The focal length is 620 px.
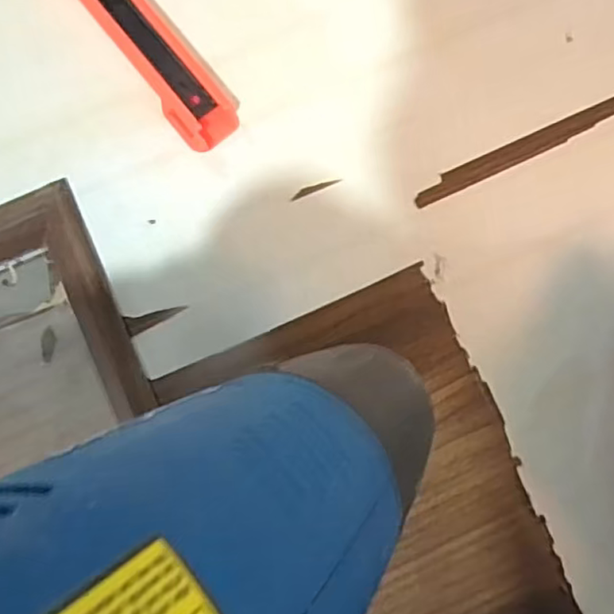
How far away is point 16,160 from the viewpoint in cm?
30.8

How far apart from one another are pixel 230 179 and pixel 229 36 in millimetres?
79

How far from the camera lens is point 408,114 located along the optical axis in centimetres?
32.5

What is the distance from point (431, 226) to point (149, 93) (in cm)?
16.3

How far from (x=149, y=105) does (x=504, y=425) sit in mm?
245

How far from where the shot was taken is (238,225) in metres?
0.316

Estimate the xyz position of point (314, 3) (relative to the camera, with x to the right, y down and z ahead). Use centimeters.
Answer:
(0.4, -16.5, 32.8)

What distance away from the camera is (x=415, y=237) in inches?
12.59

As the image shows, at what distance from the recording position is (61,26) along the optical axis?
31.6 cm

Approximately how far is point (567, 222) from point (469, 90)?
0.284 ft

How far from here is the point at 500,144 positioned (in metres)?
0.328

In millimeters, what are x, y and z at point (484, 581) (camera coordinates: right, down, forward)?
(85, 131, 305)

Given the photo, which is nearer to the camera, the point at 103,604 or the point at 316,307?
the point at 103,604

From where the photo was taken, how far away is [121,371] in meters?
0.301

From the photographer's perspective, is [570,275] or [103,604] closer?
[103,604]

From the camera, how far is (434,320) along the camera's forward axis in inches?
12.43

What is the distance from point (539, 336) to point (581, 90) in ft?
0.447

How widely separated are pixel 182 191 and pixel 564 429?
228mm

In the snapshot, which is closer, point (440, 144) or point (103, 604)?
point (103, 604)

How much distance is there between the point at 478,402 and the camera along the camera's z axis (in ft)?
1.031

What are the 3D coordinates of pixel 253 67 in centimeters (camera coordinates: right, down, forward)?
(-2.9, -12.9, 32.4)
